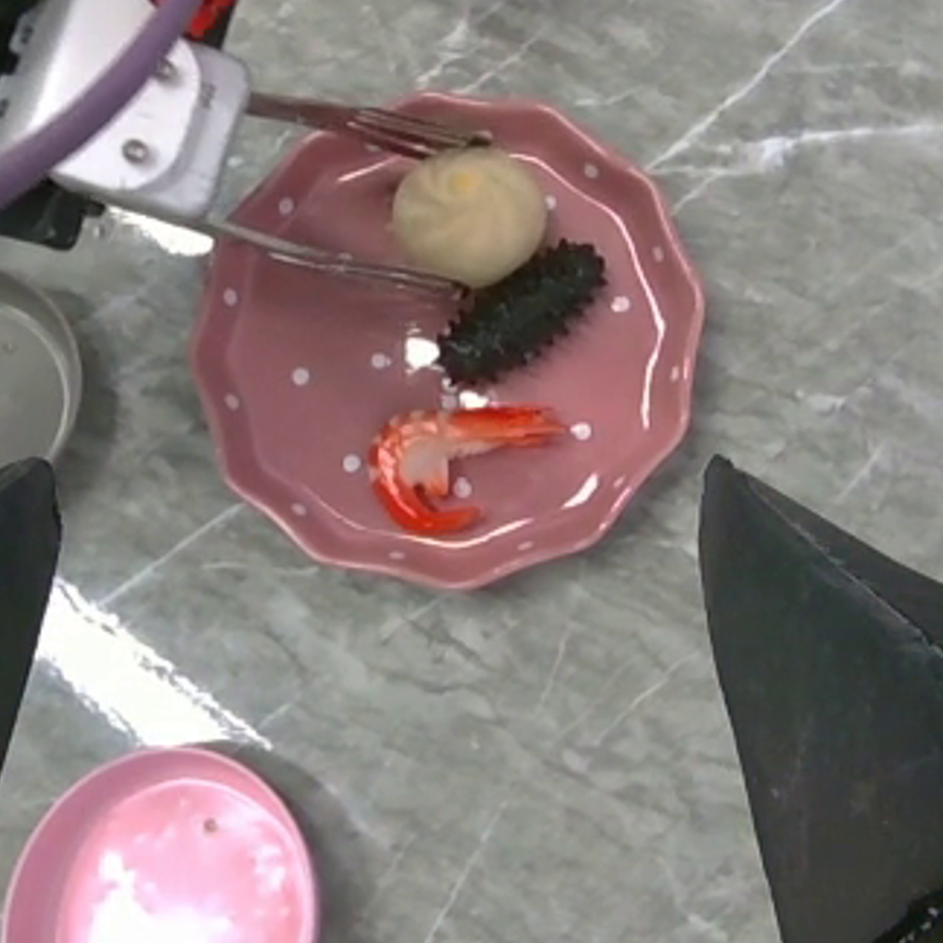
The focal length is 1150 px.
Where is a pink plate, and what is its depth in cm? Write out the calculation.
Location: (161, 915)
Edges: (7, 900), (315, 900)
Apparent size = 315 - 7 = 308 px
Real size: about 11.0 cm
Depth = focal length * real size / apparent size = 1150 * 11.0 / 308 = 41.1 cm
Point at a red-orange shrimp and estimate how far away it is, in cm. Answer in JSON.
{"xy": [411, 455], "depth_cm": 42.8}
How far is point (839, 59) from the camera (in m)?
0.465
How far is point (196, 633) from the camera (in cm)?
44.3
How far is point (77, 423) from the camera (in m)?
0.476
